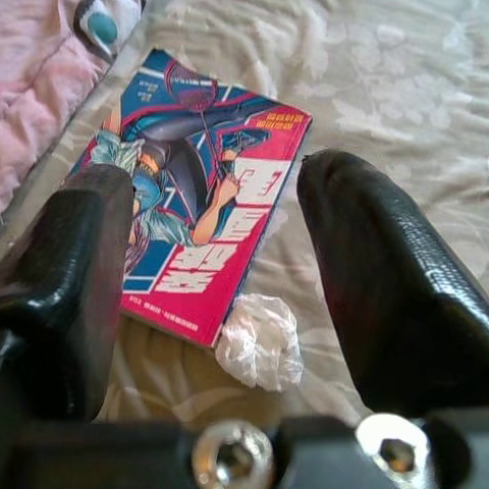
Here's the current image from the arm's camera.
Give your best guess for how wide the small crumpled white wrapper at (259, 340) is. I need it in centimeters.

Roughly 4.7 cm

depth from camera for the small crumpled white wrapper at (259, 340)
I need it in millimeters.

Roughly 240 mm

